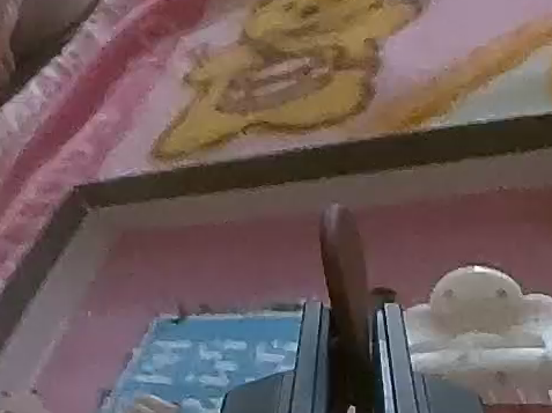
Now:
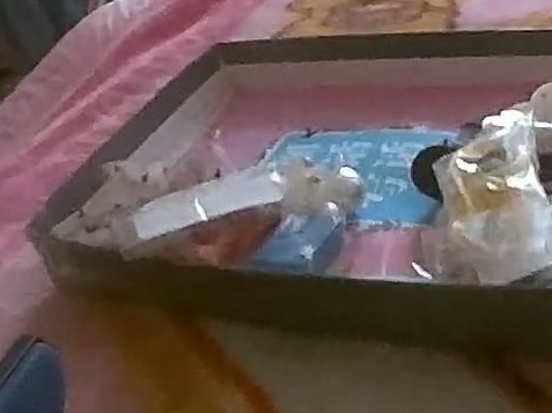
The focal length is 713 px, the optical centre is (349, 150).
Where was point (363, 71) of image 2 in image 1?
[246, 203]
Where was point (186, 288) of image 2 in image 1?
out of view
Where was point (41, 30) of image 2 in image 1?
out of view
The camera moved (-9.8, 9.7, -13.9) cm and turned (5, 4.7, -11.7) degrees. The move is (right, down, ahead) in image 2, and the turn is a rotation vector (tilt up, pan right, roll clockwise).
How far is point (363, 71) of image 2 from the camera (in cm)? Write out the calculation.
Same point in image 1: (246, 203)
Lens distortion: small
Corrected for the turn = (246, 203) rotated by (-5, -4.7, 11.7) degrees = (169, 238)
Parallax in x = 169 − 363 = -194 px
Pixels from centre = 169 − 349 = -180 px
Depth = (focal length × move right − pixels from centre × move ahead) ÷ parallax = (713 × (-9.8) − (-180) × (-13.9)) ÷ (-194) = (-6987.4 − 2502) ÷ (-194) = -9489.4 ÷ (-194) = 48.9 cm
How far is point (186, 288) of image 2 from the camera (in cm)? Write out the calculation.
Same point in image 1: out of view, so can't triangulate
Depth by eye ≈ 31.6 cm
